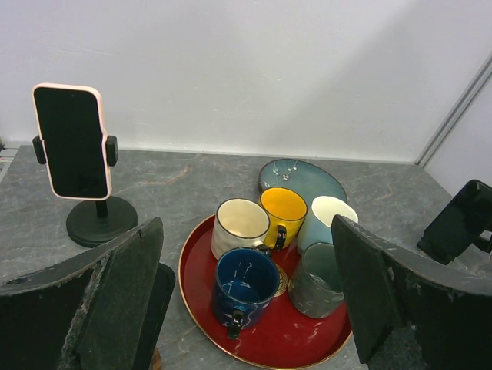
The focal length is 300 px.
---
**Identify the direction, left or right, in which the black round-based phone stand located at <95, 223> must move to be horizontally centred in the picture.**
right

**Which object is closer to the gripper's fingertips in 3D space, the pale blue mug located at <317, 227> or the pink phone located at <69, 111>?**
the pink phone

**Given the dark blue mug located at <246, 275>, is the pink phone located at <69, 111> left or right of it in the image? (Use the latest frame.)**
left

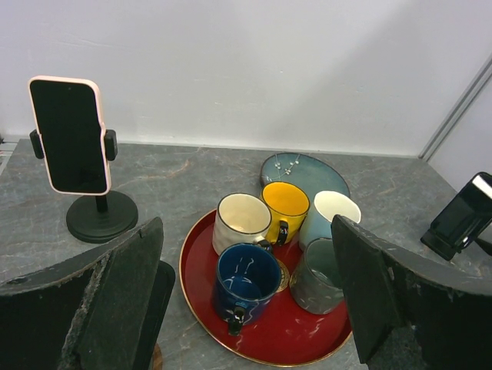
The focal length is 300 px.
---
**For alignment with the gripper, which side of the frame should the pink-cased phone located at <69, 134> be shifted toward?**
right

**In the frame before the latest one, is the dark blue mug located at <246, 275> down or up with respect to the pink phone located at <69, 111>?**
down

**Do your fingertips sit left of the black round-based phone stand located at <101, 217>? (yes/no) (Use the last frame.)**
no

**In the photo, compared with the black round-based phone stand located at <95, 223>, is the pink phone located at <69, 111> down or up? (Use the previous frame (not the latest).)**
up

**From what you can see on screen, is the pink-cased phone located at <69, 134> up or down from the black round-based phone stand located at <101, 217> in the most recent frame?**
up

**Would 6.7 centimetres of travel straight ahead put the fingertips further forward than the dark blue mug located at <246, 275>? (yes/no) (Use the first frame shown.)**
no

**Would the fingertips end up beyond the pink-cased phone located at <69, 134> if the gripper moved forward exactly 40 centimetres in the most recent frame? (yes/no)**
yes

